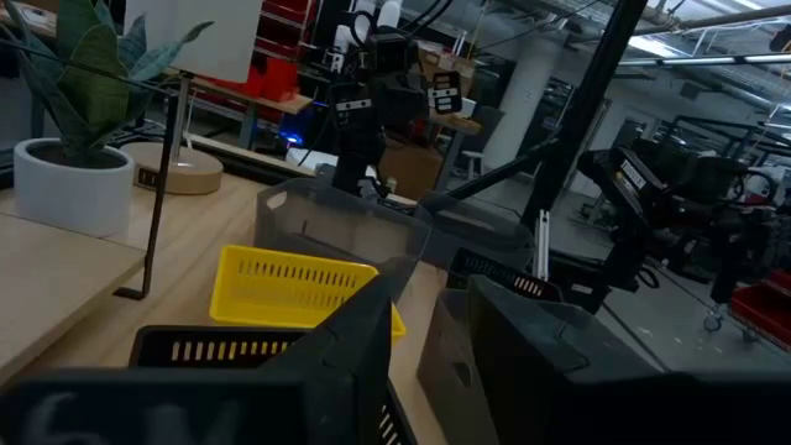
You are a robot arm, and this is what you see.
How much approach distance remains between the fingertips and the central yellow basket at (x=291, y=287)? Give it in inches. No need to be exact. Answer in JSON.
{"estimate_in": 10}
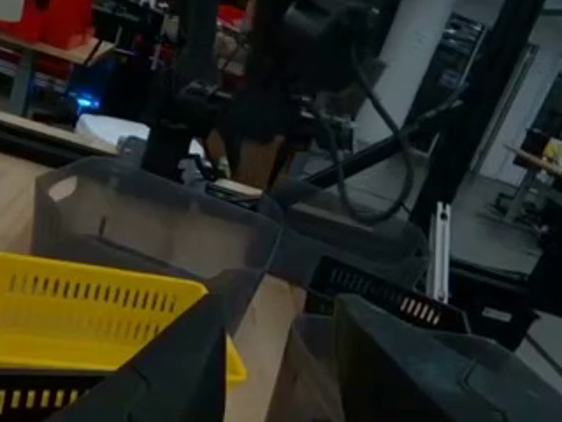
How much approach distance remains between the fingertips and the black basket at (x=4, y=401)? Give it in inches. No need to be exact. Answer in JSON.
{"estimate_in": 5}
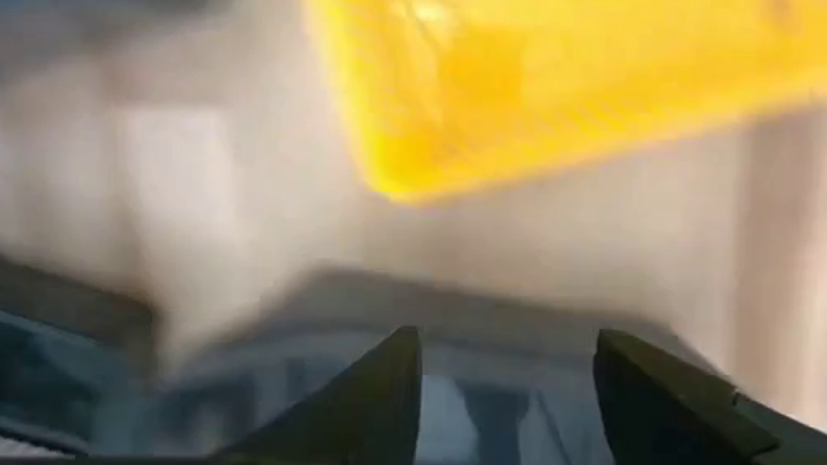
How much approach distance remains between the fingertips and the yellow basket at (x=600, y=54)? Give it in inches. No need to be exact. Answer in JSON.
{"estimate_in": 5}
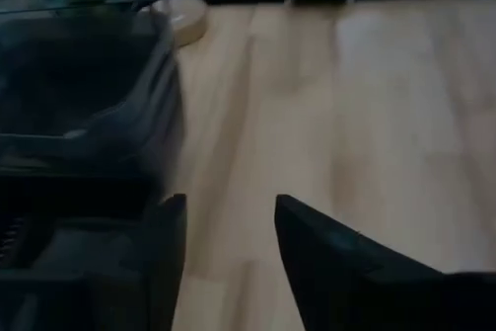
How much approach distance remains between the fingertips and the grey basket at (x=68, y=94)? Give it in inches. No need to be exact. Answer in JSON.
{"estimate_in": 13}
